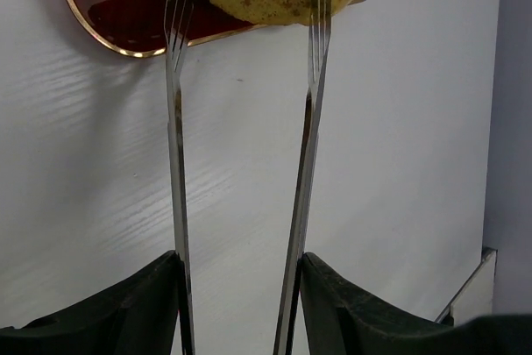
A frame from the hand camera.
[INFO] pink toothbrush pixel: Not visible
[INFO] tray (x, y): (129, 31)
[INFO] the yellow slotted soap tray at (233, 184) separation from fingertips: Not visible
